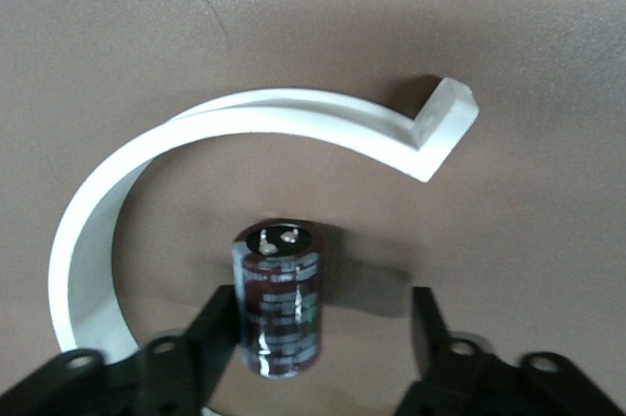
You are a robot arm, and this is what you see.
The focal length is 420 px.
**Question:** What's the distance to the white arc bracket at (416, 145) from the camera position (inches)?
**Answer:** 4.6

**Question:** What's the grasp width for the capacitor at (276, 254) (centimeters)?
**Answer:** 2.6

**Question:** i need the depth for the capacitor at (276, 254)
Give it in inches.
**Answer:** 5.2

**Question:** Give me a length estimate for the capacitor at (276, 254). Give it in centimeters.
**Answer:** 5.2

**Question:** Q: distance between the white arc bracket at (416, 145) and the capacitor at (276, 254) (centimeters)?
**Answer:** 5.5

